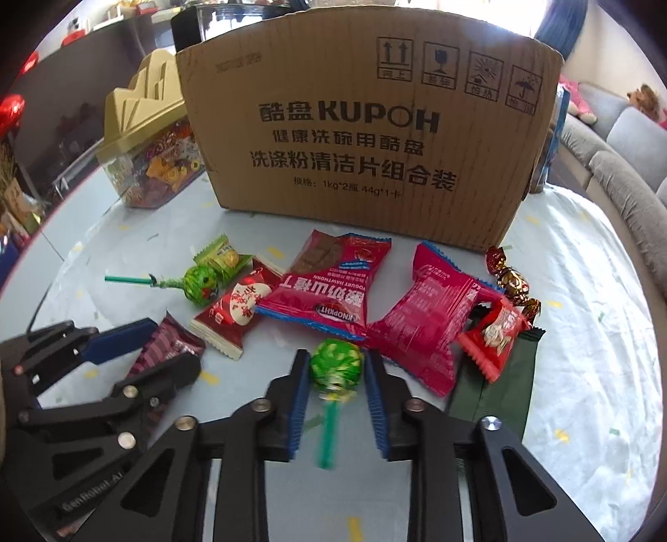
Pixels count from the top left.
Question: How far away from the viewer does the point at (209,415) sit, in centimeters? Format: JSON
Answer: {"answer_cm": 11.1}

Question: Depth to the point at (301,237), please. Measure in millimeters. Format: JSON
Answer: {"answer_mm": 183}

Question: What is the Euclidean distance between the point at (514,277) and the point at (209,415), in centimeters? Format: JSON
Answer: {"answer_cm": 19.1}

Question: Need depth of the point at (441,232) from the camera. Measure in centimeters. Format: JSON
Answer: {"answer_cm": 16.1}

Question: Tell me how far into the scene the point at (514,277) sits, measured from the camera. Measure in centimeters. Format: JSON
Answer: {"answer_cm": 13.0}

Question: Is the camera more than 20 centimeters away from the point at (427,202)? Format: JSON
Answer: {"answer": false}

